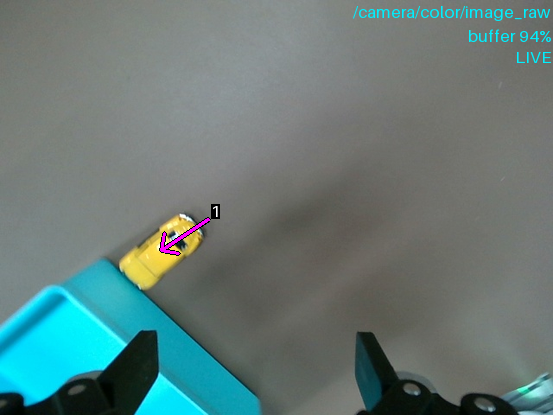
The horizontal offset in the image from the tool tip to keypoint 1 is 12.6 cm to the left.
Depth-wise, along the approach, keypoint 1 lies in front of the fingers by 22.1 cm.
